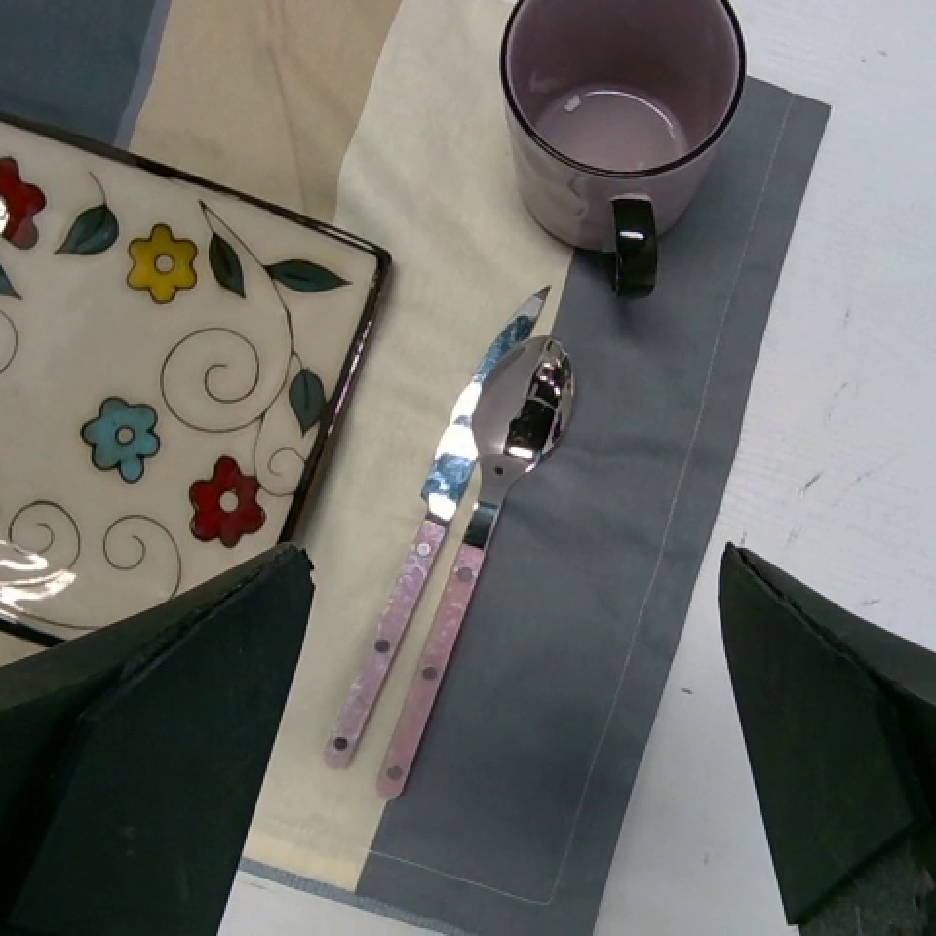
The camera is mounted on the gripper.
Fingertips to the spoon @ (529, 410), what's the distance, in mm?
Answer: 198 millimetres
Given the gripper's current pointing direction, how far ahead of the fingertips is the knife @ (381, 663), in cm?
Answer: 6.8 centimetres
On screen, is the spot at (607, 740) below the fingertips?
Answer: yes
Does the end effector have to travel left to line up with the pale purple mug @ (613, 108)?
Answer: no
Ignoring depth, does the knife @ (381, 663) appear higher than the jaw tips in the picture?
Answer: no
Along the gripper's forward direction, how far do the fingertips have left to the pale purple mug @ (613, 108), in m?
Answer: 0.274 metres
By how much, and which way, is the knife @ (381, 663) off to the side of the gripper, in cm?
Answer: 6.6 centimetres left
